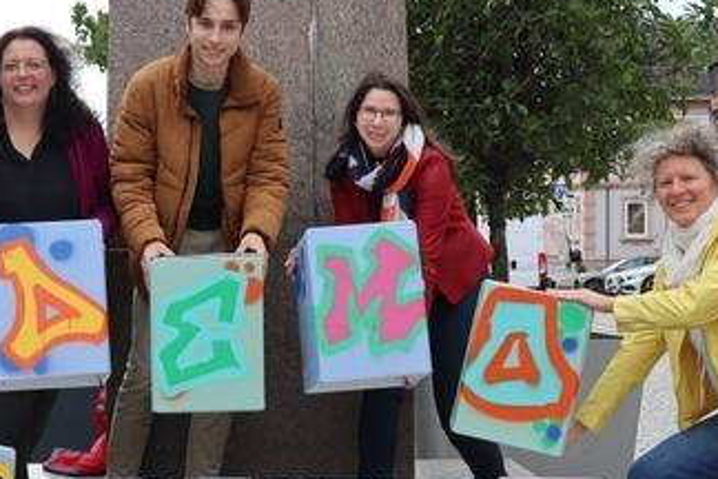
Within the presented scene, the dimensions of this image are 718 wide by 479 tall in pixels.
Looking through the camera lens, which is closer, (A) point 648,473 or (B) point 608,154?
(A) point 648,473

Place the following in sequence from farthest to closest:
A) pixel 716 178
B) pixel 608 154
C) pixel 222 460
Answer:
pixel 608 154 > pixel 222 460 > pixel 716 178

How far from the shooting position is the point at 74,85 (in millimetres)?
5254

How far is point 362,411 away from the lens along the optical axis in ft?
18.9

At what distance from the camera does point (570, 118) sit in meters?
13.6

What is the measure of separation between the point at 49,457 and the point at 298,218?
133 centimetres

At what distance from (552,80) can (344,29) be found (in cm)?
755

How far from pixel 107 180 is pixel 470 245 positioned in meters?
1.23

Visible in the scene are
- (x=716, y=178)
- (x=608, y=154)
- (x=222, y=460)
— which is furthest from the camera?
(x=608, y=154)

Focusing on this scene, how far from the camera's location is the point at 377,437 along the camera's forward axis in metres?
5.63

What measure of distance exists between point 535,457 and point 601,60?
7527 millimetres

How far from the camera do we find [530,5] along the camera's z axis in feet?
44.8

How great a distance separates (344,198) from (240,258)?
0.69 metres

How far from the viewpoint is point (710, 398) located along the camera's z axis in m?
4.86

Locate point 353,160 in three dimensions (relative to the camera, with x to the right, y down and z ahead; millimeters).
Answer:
(-19, -257, 5321)

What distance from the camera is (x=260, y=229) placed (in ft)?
16.8

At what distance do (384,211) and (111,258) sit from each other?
1.20 m

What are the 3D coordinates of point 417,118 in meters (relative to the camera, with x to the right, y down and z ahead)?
(0.19, -0.40, 5.35)

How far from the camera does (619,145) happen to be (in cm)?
1394

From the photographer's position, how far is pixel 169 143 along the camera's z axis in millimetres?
5209

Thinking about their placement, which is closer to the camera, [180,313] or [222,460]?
[180,313]

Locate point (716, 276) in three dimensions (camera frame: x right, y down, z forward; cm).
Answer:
(97, 10, 448)

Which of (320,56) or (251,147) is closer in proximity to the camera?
(251,147)
